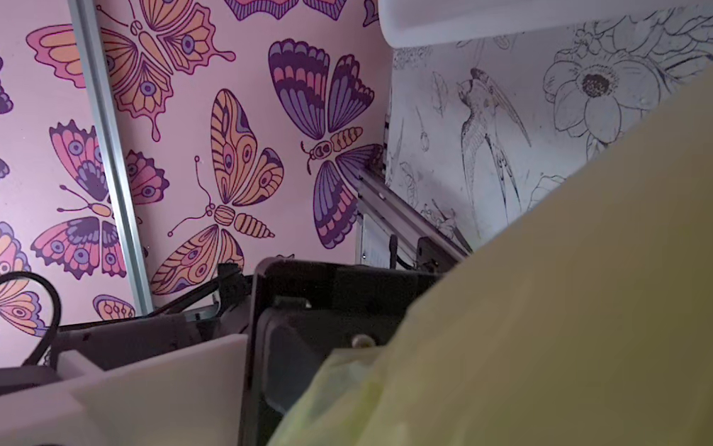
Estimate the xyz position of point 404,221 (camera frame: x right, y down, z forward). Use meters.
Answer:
(0.060, 0.000, 0.695)

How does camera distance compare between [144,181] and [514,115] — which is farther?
[144,181]

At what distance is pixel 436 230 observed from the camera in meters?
0.620

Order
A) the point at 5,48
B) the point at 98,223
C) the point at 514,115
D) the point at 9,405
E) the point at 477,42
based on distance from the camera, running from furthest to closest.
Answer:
1. the point at 98,223
2. the point at 5,48
3. the point at 477,42
4. the point at 514,115
5. the point at 9,405

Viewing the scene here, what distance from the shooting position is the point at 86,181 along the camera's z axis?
0.660m

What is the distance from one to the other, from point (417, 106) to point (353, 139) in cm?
18.5

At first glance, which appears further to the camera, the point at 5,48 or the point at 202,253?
the point at 202,253

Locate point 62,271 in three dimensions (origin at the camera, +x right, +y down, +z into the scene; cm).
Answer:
(-47.1, 6.9, 69.2)

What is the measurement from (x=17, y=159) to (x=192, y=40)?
0.294m

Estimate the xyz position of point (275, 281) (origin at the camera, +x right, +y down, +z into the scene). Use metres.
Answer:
(-0.026, 0.017, 0.144)

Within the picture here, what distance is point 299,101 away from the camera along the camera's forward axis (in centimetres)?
74.0

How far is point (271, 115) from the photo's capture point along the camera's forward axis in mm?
732

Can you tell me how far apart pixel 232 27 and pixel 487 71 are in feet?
1.168

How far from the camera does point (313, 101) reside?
748mm

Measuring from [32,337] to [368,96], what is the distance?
0.667 meters

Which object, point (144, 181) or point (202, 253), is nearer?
point (144, 181)

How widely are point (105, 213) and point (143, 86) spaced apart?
7.48 inches

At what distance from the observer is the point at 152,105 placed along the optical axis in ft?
2.161

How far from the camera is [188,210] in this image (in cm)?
73.4

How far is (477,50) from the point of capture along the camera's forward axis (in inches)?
20.07

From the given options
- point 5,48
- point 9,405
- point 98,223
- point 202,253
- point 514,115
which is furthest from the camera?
point 202,253

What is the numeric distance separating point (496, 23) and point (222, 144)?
1.619 ft

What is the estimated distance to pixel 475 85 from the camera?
1.704 ft
